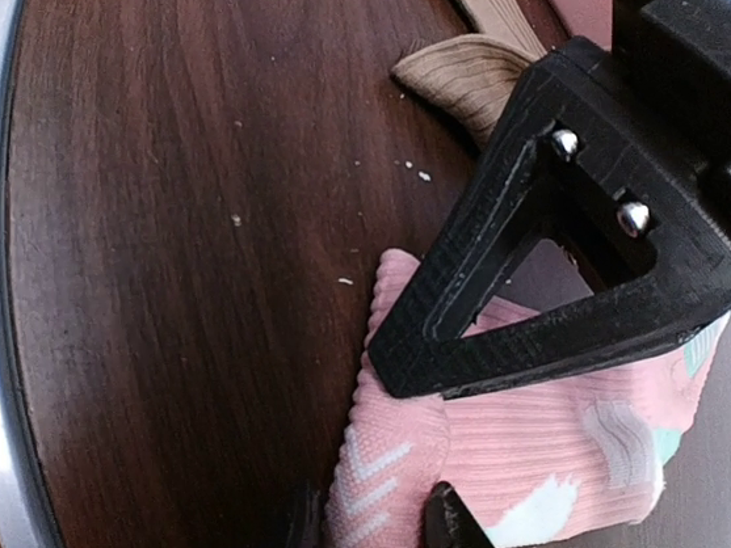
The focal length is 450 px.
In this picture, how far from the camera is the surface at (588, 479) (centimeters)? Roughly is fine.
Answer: Approximately 13 cm.
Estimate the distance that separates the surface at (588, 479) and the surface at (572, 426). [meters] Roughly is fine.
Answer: Approximately 0.02 m.
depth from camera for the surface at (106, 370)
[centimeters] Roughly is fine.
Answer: Approximately 8 cm.
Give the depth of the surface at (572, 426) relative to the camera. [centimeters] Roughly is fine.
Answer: Approximately 14 cm.
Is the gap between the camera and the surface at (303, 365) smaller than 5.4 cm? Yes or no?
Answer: No.
